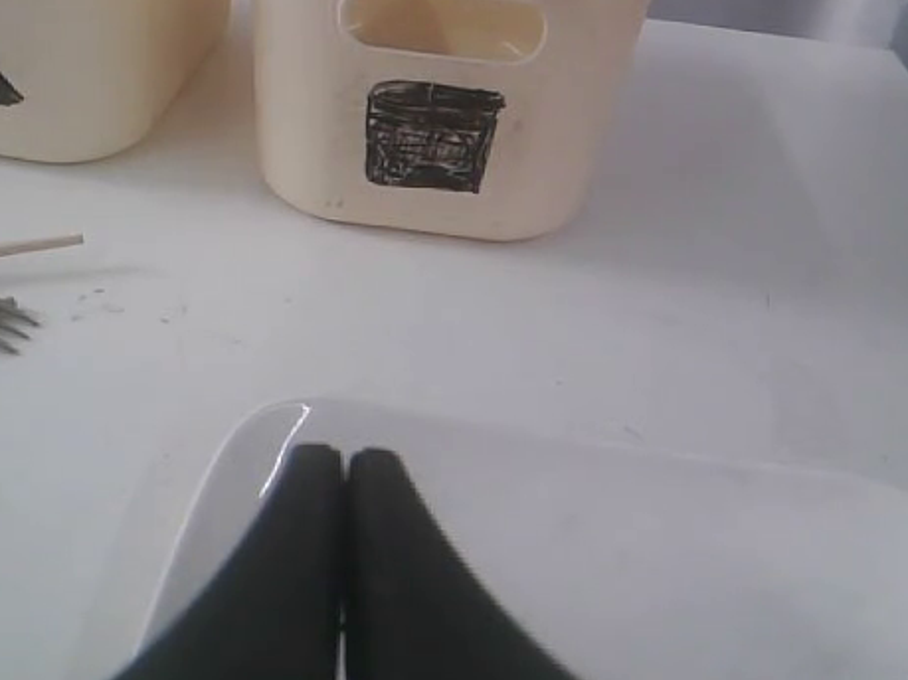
Input: to reach the white plate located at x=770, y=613 the gripper should move how much each direction in its frame
Output: Move 13.5 cm right, 14.2 cm down and 14.5 cm forward.
